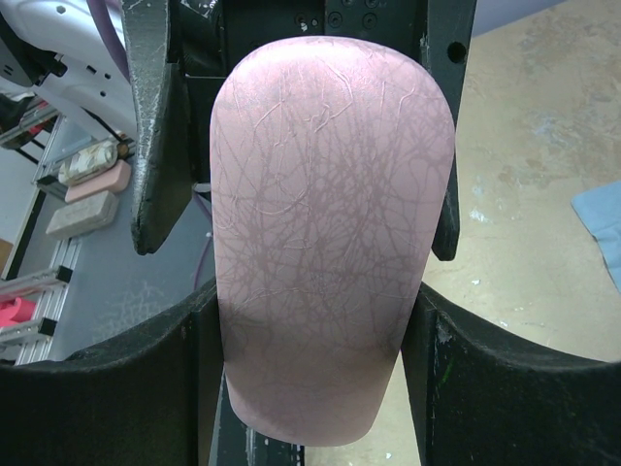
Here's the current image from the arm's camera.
Camera-to-surface at 532,264 range?
Answer: 0.420 m.
What is the depth value of the surface at 559,114?
Answer: 0.488 m.
What's the 3D distance the surface at 216,143 to the surface at 559,114?
Answer: 0.539 m.
Tell me how far it is between the surface at 209,379 and the surface at 448,221.
Answer: 0.087 m.
How far is the surface at 216,143 from where the picture was taken?
Answer: 0.091 m.
Tell me the distance between the camera and the surface at 448,221.
Answer: 0.121 m.
